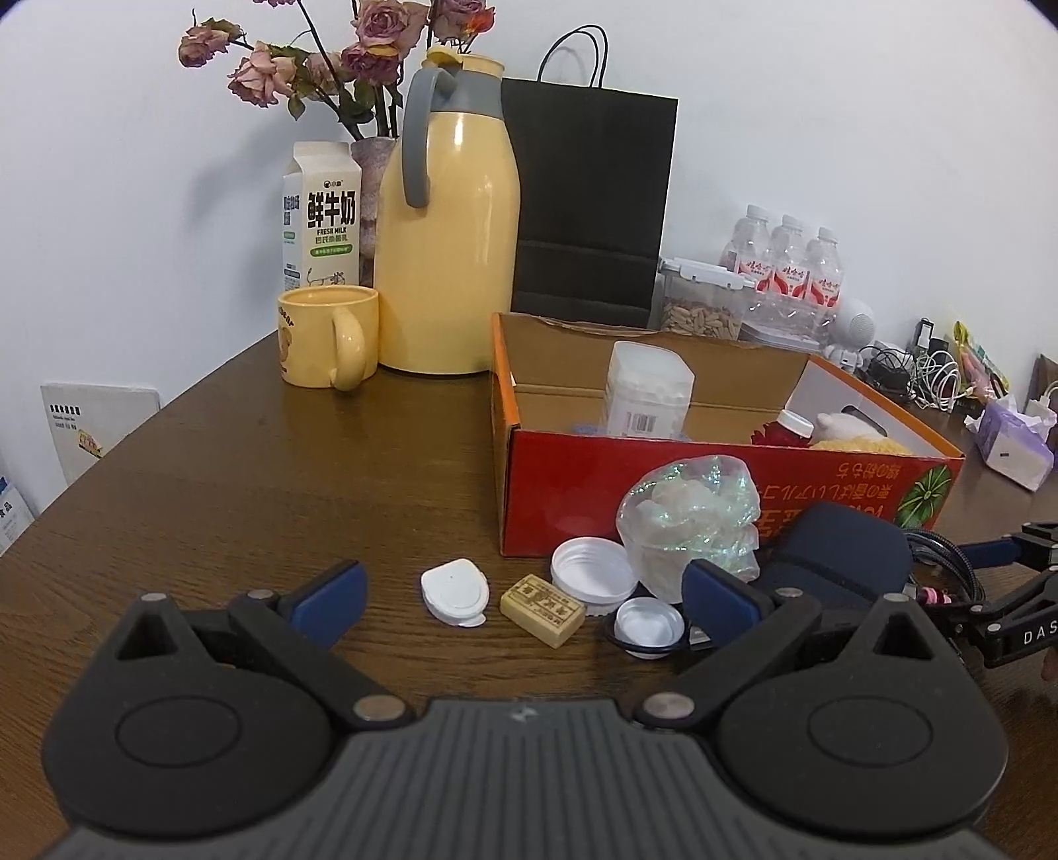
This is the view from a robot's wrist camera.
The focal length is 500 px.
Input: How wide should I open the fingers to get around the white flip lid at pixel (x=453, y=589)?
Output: About 28 mm.
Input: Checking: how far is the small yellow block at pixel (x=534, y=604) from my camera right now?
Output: About 199 mm.
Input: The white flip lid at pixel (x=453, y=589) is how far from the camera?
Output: About 200 mm.
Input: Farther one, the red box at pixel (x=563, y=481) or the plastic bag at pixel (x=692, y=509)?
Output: The red box.
